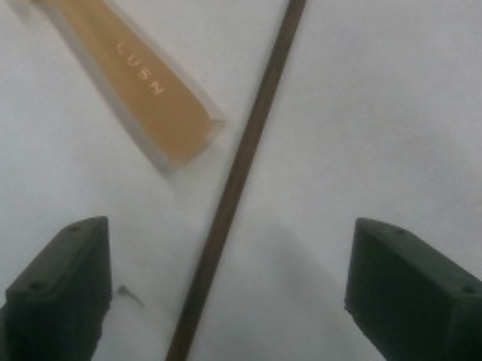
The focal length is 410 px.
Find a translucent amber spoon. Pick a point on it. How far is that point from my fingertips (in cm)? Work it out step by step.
Where the fingertips would meet: pixel (225, 240), depth ≈ 11.2 cm
Translucent amber spoon: pixel (175, 120), depth ≈ 11.4 cm
Forward = object depth - fingertip depth = 11.4 - 11.2 = 0.2 cm
Right of the fingertips ≈ -1.4 cm
Down from the fingertips ≈ -3.4 cm
Total distance = √(forward² + right² + down²) = √(0.2² + (-1.4)² + (-3.4)²) = 3.7 cm
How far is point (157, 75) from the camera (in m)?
0.115
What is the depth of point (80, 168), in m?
0.127
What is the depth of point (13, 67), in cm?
12.9
